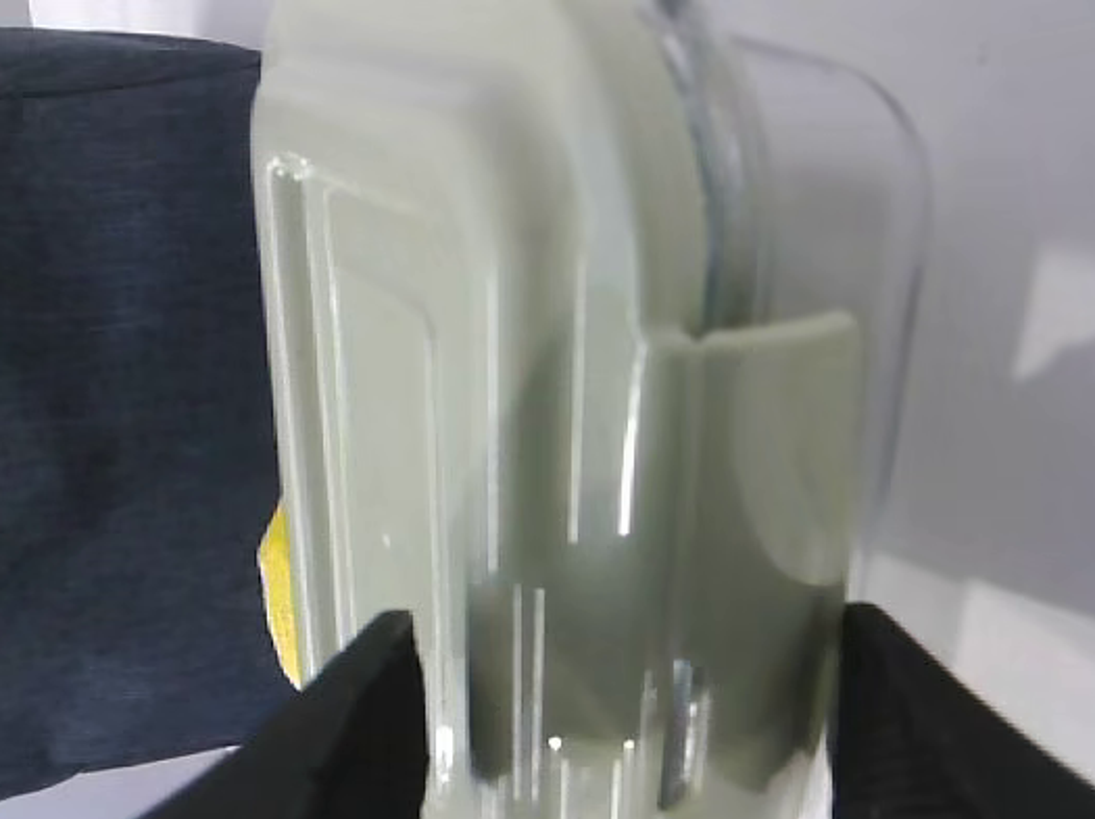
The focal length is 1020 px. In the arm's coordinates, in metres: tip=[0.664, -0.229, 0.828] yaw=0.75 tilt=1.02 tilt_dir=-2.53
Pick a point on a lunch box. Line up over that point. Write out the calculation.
Lunch box: pixel (585, 524)
Spot straight below the gripper: (618, 676)
Error right in the image ≈ 0.010 m, ignoring height (the point only appears left of the landing spot because of the viewpoint)
Error up in the image ≈ 0.024 m
Image right, in the arm's axes = (cos(yaw), sin(yaw)) = (cos(0.75), sin(0.75)) = (0.732, 0.682)
Image up, in the arm's axes = (-sin(yaw), cos(yaw)) = (-0.682, 0.732)
Move = error right × image right + error up × image up = 0.010 × (0.732, 0.682) + 0.024 × (-0.682, 0.732) = (-0.009, 0.024) m
Goal = tip + move = (0.664, -0.229) + (-0.009, 0.024) = (0.655, -0.205) m
Distance to move = √((-0.009)² + 0.024²) = 0.026 m
Lined up before the move (within 0.02 m)? 0.026 ≥ 0.02, so no
